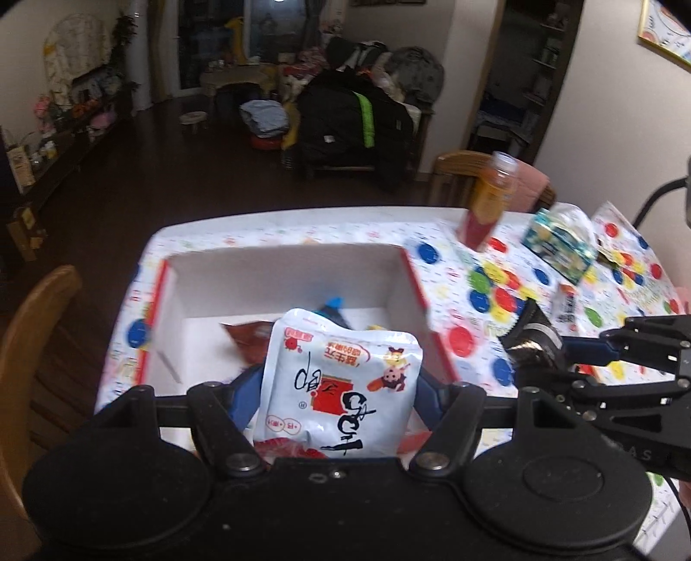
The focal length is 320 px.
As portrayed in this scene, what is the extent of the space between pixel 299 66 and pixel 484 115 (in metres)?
2.19

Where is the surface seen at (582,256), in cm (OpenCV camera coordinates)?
(48.4, -7.4, 50.4)

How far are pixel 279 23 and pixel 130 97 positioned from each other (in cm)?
224.3

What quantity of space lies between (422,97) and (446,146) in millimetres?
467

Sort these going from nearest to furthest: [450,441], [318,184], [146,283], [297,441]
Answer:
[450,441], [297,441], [146,283], [318,184]

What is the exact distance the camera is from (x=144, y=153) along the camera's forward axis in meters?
2.30

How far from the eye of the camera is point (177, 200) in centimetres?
182.7

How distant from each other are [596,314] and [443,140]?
1981 mm

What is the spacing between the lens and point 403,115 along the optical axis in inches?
67.44

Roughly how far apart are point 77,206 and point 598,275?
289.5cm

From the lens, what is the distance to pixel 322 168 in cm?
197.0

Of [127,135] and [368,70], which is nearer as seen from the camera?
[368,70]

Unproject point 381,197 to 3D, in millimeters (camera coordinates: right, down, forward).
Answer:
(271, -616, 1999)

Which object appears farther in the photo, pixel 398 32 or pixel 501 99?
pixel 501 99

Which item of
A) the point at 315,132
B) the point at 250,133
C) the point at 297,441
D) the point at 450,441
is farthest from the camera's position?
the point at 250,133

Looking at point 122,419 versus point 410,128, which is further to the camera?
point 410,128

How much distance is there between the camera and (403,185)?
2.12 m

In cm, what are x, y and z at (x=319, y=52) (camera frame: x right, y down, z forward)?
(-25.9, -320.9, 341.1)

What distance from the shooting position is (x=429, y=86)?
1.72 meters

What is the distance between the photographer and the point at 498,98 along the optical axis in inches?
123.89

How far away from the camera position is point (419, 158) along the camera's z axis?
2088 mm

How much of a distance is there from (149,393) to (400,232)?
538 mm

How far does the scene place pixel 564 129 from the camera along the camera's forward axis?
3.090 feet
